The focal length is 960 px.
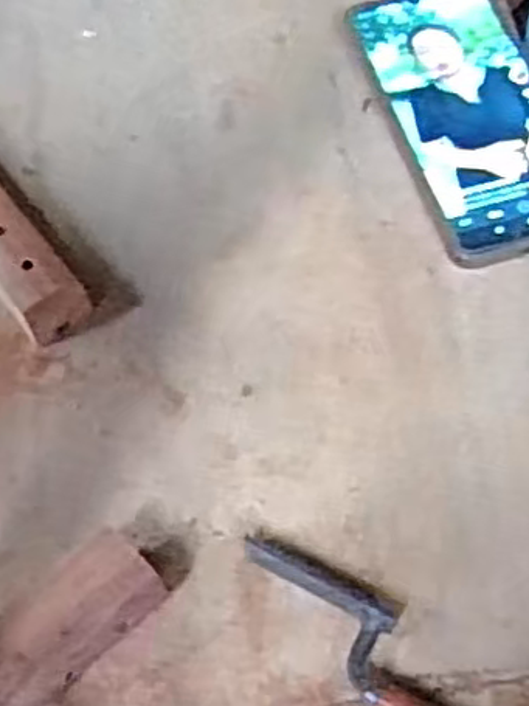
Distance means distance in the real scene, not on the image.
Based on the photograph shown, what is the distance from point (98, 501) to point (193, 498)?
3.8 cm

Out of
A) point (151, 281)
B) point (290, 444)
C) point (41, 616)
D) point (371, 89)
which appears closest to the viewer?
point (41, 616)

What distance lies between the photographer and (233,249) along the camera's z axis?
0.441 metres

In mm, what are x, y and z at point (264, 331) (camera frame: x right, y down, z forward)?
(0, -9, 420)

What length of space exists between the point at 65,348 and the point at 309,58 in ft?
0.668

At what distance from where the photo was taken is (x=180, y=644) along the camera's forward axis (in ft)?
1.160

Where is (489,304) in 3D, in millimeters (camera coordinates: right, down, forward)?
(98, -21, 423)

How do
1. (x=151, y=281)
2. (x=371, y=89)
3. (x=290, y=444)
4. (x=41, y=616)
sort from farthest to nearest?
(x=371, y=89), (x=151, y=281), (x=290, y=444), (x=41, y=616)

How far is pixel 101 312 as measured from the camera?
425 mm

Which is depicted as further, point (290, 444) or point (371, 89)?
point (371, 89)

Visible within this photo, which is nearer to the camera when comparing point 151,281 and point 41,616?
point 41,616

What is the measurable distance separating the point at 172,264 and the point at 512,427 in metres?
0.165

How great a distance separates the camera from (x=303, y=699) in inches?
13.49

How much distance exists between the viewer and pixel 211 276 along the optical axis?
0.434 metres

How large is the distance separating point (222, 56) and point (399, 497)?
25.6cm

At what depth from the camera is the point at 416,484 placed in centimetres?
38.2

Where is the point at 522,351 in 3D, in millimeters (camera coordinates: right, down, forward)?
(109, -1, 412)

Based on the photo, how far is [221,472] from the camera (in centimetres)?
38.8

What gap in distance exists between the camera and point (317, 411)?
0.400m

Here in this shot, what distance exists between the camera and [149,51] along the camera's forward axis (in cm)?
50.8

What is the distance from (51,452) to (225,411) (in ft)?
0.243

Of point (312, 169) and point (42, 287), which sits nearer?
point (42, 287)

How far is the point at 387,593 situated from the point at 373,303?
130 millimetres
